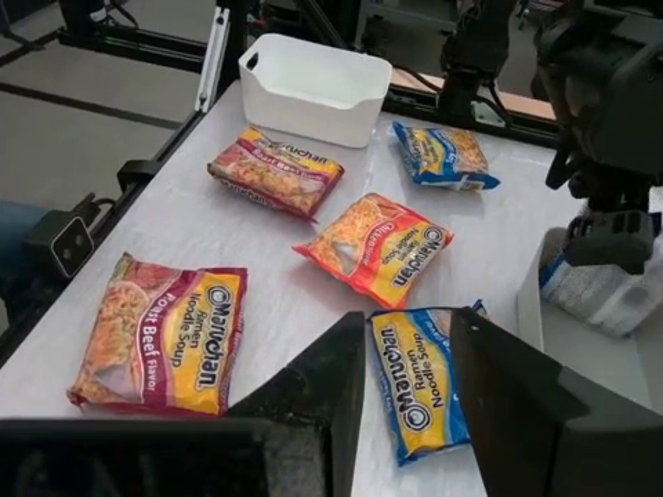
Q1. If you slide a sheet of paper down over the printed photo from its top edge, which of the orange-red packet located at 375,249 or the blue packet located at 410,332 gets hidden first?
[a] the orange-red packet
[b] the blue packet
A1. a

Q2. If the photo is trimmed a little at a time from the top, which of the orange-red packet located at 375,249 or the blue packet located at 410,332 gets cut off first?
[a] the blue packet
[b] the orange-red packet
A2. b

